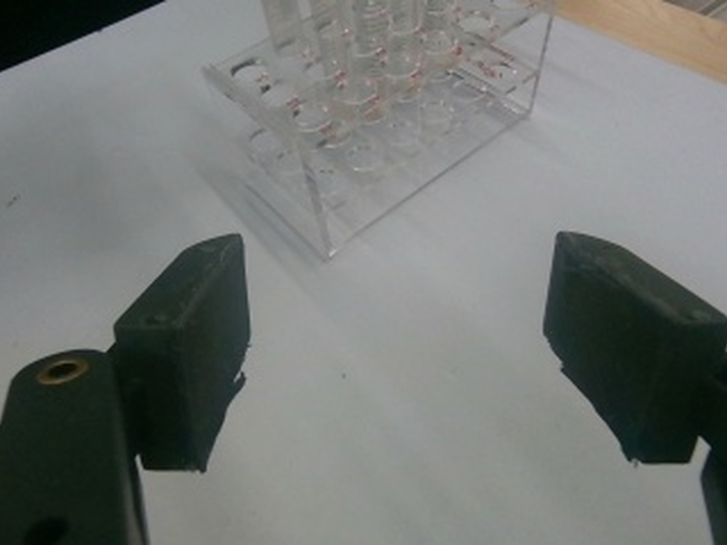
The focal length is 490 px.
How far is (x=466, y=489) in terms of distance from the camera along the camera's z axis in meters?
0.181

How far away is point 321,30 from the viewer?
0.240m

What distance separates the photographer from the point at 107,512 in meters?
0.049

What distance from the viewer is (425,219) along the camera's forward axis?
0.255 m

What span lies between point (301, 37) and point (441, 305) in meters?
0.145

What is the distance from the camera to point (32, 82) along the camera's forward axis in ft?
1.177

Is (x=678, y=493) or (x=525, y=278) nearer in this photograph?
(x=678, y=493)

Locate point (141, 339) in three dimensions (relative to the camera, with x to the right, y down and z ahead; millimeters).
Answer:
(-32, 10, 70)

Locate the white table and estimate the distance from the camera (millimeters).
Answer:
(428, 432), 194 millimeters

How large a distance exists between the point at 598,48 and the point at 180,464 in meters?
0.356

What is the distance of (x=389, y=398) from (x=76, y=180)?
0.233m

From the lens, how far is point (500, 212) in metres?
0.253

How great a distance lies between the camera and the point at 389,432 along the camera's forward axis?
0.195 m

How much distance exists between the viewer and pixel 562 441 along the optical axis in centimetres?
18.7

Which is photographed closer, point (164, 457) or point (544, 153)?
point (164, 457)

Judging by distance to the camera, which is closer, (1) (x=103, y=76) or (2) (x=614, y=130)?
(2) (x=614, y=130)

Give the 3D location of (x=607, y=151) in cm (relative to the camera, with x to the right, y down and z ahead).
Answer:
(13.5, -6.7, 27.1)

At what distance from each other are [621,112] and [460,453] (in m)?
0.222
